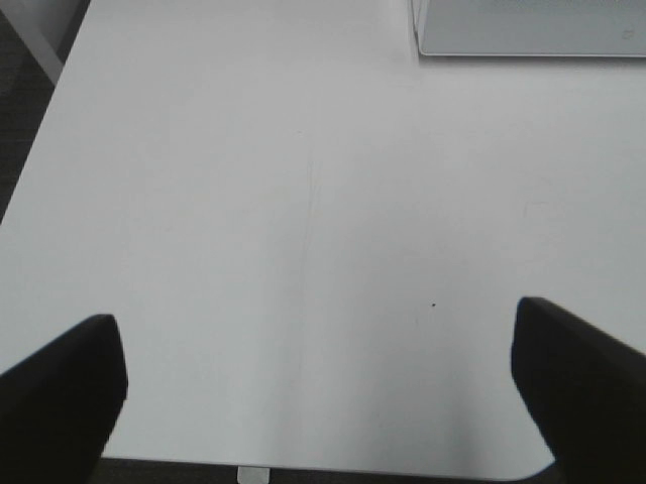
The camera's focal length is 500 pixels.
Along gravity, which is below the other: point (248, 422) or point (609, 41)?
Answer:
point (248, 422)
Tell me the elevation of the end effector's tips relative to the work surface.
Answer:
9.1 inches
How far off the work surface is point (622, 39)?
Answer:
1.4 inches
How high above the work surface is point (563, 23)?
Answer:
2.0 inches
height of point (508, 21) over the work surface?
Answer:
2.1 inches
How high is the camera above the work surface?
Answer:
13.8 inches
